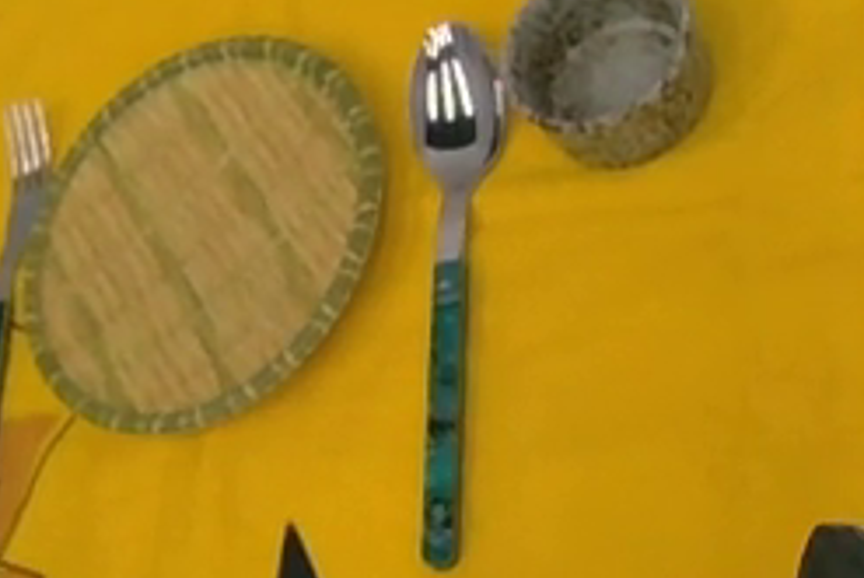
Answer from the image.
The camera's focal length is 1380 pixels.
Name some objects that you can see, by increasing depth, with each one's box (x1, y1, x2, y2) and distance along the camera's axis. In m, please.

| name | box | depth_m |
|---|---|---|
| silver spoon | [409, 21, 511, 571] | 0.527 |
| round woven plate | [21, 35, 385, 434] | 0.581 |

